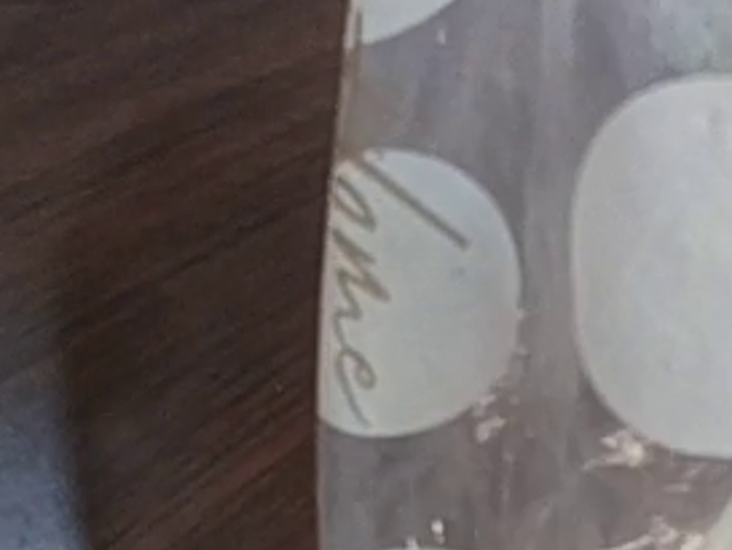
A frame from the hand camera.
- I want to know how far the spot at (60, 234) is from the spot at (242, 409). [metres] Number only.
= 0.057
- Could you estimate how far the spot at (60, 234) is from the camera, in metres? Number only.
= 0.198
- Is distance camera to the spot at (46, 46) smaller than 0.54 m? Reply YES or NO.
= YES
- Can you tell how far the spot at (242, 409) is from the camera, in metres? Number only.
= 0.198
- Estimate how far from the lens the spot at (197, 226) is. [metres] Number only.
= 0.215
- ok so the spot at (197, 497) and the spot at (194, 173), which one is further away from the camera in this shot
= spot at (194, 173)
